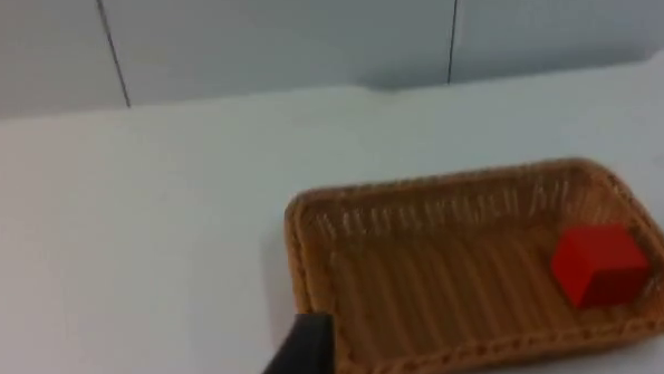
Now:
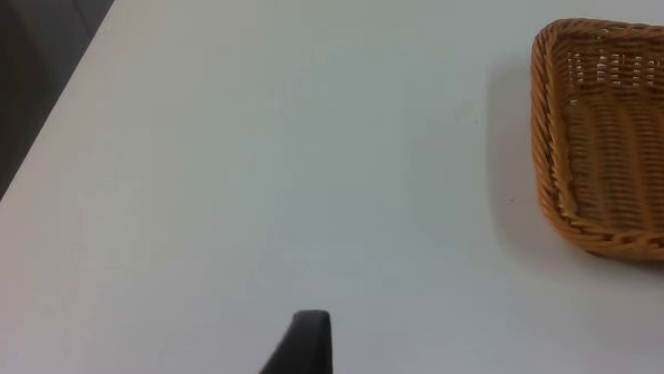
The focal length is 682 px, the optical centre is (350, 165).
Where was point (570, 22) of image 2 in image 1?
[312, 193]
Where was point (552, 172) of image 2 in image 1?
hidden
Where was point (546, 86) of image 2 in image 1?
[300, 252]
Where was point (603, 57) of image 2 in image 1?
[346, 214]
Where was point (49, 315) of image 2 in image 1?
out of view
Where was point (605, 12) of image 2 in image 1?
[348, 171]
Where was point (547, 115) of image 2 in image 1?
[304, 277]
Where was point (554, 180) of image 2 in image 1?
hidden
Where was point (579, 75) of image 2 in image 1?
[332, 232]
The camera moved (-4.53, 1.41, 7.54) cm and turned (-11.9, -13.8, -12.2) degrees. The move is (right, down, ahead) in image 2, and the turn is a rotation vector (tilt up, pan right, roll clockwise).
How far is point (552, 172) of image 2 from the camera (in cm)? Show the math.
Same point in image 1: hidden, so can't triangulate
Depth by eye ≈ 44.5 cm
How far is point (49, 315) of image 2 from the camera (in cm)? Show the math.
Same point in image 1: out of view, so can't triangulate
Depth by eye ≈ 43.8 cm
